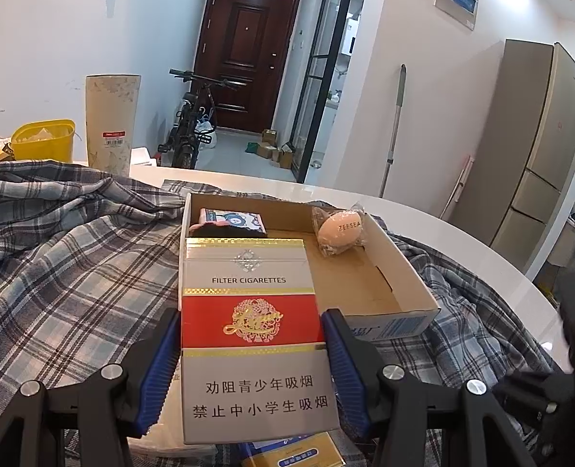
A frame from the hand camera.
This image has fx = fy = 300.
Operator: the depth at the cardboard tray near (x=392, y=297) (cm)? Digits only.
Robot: 32.2
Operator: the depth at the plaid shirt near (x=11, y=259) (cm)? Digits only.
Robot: 19.5
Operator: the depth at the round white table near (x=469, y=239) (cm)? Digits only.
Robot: 59.6
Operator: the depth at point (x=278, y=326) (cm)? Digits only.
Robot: 10.9
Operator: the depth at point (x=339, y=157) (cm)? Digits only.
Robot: 165.0
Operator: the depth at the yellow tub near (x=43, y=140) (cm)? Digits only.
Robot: 27.5
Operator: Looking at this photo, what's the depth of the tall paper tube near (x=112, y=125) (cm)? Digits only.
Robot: 33.4
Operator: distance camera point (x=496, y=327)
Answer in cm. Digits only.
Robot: 30.6
